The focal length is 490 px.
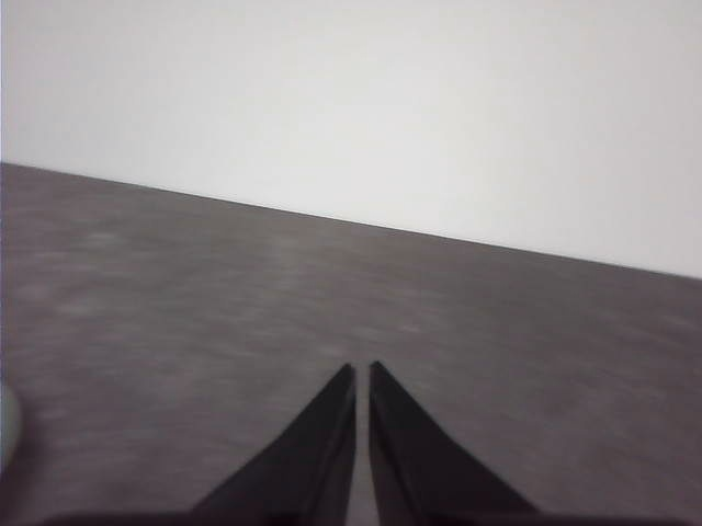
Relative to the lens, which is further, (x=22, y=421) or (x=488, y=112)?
(x=488, y=112)

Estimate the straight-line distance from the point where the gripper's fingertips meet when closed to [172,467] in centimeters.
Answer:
25.1

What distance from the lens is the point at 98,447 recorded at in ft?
1.068

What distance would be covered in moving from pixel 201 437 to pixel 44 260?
34.3 cm

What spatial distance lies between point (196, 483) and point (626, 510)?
280 millimetres

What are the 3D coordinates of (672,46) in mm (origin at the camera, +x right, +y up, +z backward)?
(378, 260, -597)

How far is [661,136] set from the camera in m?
0.638

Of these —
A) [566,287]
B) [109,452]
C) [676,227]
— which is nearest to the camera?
[109,452]

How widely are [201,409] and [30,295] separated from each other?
248 mm

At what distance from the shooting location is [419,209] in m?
0.749

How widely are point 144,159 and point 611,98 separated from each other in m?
0.702

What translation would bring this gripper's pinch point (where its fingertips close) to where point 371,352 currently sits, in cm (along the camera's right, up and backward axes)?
(1.0, -5.5, -33.7)

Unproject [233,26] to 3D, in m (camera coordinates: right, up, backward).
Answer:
(-0.179, 0.332, -0.701)

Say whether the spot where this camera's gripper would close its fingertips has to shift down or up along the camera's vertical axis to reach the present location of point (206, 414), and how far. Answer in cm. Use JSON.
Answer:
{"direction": "down", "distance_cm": 8.3}

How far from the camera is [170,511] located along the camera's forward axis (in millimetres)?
291

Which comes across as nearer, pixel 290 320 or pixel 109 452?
pixel 109 452

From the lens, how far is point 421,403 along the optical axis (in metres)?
0.402

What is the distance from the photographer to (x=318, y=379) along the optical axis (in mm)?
416

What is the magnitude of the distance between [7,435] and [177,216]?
1.492ft

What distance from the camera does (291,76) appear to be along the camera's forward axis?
71.1 centimetres

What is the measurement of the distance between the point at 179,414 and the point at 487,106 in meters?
0.538

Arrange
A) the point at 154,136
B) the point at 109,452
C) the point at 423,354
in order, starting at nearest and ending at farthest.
the point at 109,452
the point at 423,354
the point at 154,136

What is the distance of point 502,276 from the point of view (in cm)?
64.9

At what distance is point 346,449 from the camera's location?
10.0cm

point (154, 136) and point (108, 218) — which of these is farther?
point (154, 136)

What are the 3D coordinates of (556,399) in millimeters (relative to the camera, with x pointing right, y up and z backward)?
(169, -119, -427)

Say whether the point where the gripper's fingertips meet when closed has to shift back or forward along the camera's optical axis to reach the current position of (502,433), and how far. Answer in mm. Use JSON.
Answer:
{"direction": "forward", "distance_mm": 258}
